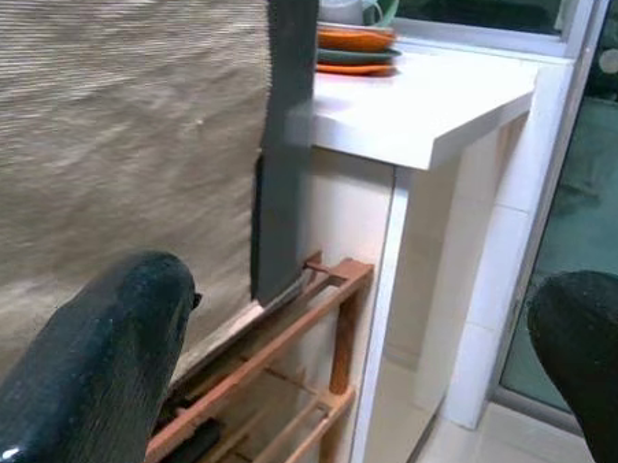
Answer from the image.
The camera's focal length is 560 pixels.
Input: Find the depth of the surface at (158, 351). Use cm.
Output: 8.4 centimetres
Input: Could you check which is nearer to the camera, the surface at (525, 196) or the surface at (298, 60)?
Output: the surface at (298, 60)
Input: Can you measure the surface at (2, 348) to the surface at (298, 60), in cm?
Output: 28.1 centimetres
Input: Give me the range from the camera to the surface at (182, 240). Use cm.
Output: 34.8 centimetres
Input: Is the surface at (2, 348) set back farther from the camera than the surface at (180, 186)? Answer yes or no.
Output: no
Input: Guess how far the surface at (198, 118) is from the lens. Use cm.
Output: 32.5 centimetres
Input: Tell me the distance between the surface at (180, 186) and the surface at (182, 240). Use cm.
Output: 3.7 centimetres
